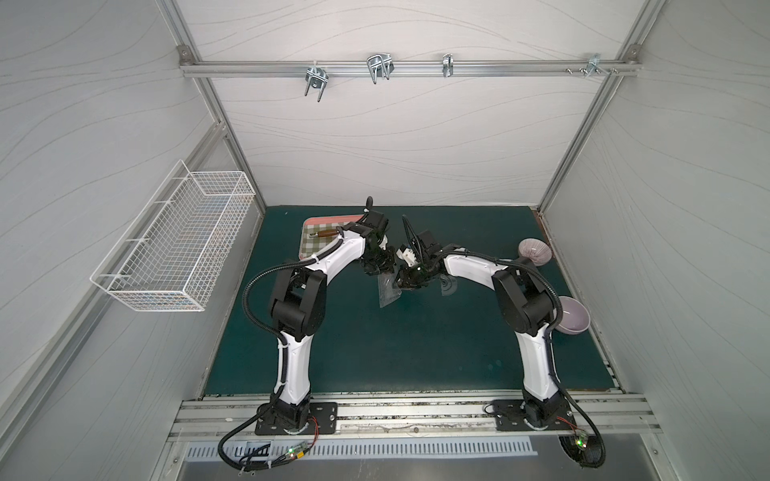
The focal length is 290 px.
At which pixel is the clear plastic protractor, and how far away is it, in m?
(448, 284), 1.012 m
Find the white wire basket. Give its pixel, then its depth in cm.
(171, 255), 69.3 cm
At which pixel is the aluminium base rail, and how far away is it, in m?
(214, 419), 0.759 m
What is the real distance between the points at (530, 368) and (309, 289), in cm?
49.6
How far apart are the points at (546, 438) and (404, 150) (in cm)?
94.0
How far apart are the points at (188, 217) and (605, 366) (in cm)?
122.5
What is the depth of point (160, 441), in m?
0.717
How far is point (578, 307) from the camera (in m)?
0.894
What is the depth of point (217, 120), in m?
0.924
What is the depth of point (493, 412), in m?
0.766
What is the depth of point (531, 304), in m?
0.563
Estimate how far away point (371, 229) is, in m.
0.730
